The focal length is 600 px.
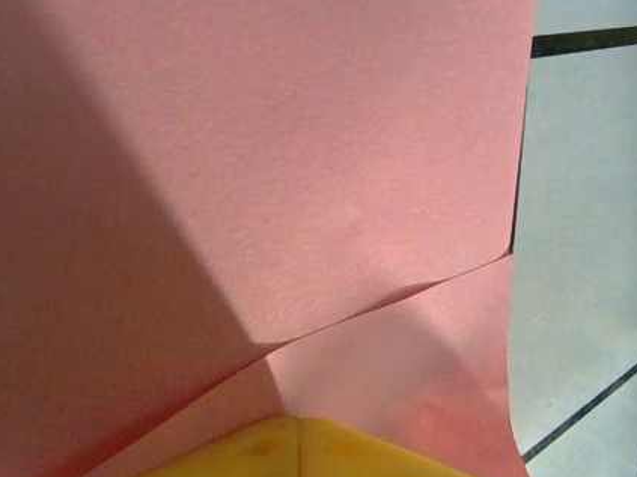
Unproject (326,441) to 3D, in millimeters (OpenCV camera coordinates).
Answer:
(1, 28, 82)

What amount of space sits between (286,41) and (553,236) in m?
0.085

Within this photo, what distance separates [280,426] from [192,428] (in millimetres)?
13

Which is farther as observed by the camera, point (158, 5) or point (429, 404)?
point (429, 404)

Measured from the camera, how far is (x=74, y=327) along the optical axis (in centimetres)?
6.7

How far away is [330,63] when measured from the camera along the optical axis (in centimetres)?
8.1

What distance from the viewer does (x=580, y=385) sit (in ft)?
0.545

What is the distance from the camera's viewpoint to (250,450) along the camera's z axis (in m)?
0.079

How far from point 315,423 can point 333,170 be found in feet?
0.122

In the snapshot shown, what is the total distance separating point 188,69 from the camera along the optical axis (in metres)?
0.068

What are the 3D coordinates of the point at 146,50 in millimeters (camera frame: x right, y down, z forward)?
(-19, -21, 64)

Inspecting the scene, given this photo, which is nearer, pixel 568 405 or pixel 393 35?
pixel 393 35

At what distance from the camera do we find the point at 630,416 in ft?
0.654

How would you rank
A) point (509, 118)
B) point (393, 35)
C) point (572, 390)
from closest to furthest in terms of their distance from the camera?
point (393, 35), point (509, 118), point (572, 390)

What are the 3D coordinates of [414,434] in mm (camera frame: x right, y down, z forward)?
(18, 37, 115)

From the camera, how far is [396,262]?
3.93 inches

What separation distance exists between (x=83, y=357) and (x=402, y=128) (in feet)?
0.187

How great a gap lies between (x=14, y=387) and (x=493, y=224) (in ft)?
0.285

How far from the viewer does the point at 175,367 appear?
7.7 cm

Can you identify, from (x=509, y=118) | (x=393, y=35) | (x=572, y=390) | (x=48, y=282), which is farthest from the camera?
(x=572, y=390)

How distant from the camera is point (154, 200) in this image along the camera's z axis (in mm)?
69

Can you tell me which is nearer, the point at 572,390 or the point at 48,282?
the point at 48,282

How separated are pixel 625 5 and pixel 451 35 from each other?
5.9 cm
